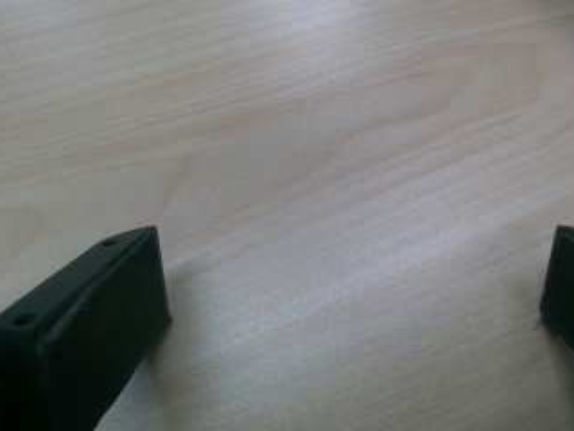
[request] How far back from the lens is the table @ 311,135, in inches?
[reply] 5.0 inches
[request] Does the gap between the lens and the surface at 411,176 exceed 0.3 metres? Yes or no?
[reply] no
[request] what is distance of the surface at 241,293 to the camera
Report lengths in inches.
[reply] 4.1 inches
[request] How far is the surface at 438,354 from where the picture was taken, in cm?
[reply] 9.6 centimetres
